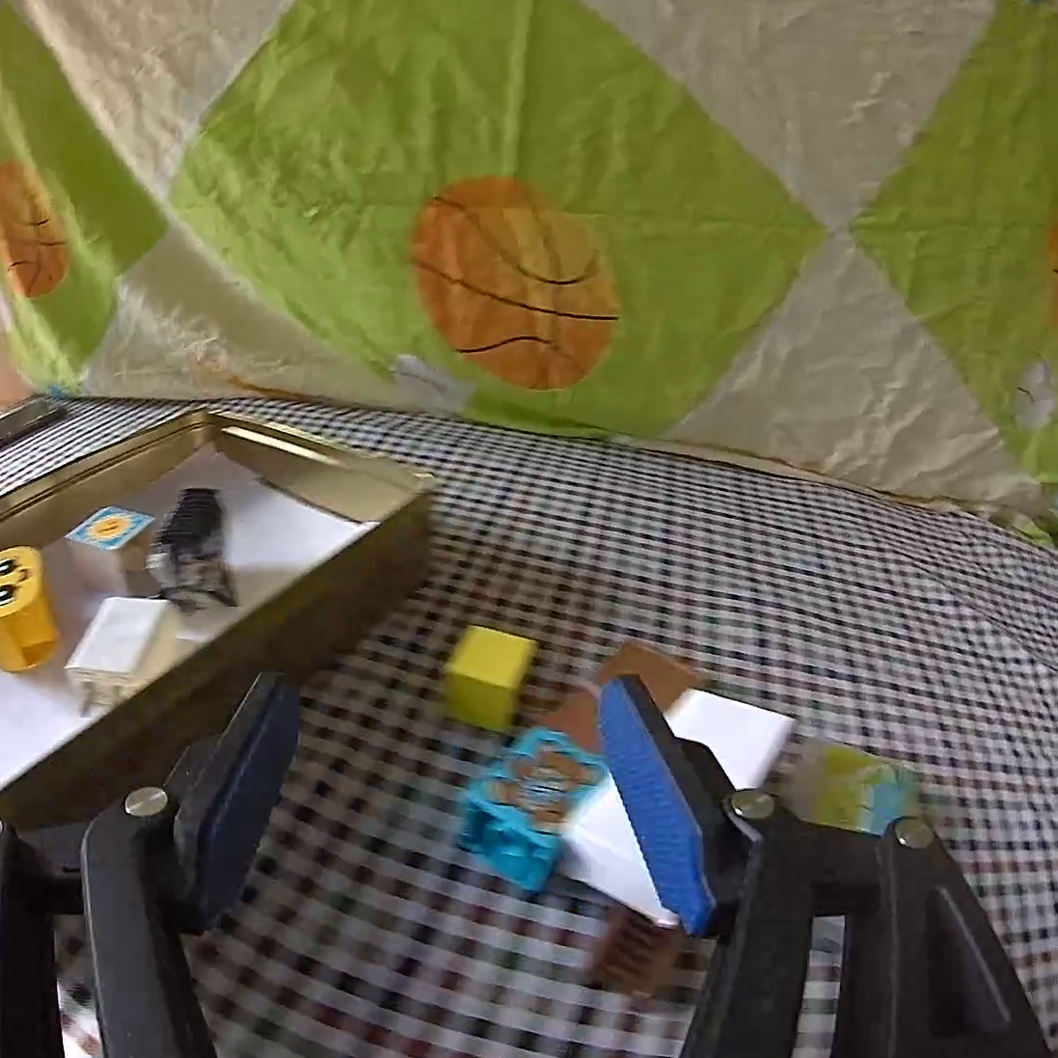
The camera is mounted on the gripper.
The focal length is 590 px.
1. How wide is the yellow cube from the gripper's point of view?
A. 250 mm
B. 61 mm
C. 30 mm
D. 124 mm
C
2. What's nearer the camera in this picture, the yellow cube or the desk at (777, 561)?
A. the yellow cube
B. the desk
A
3. Can you measure the desk to the yellow face block at (8, 607)?
A. 249 mm
B. 426 mm
B
